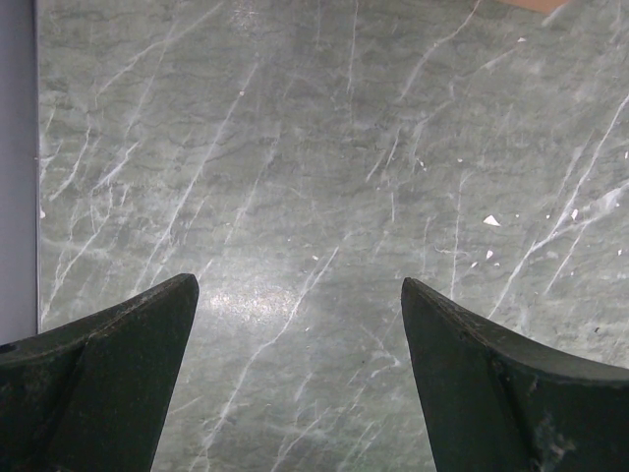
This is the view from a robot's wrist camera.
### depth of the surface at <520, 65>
25.1 centimeters.

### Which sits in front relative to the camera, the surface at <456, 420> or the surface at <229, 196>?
The surface at <456, 420>.

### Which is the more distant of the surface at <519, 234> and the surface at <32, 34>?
The surface at <519, 234>.

